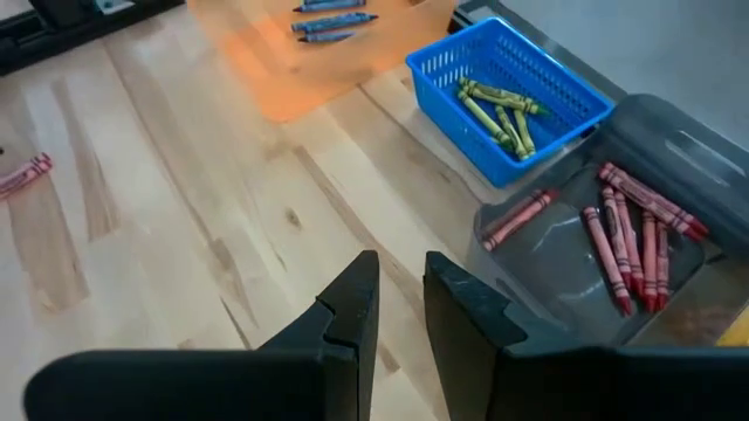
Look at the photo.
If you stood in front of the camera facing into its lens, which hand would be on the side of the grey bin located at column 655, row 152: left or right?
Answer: left
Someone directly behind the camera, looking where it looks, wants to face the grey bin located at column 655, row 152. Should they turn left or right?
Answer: right
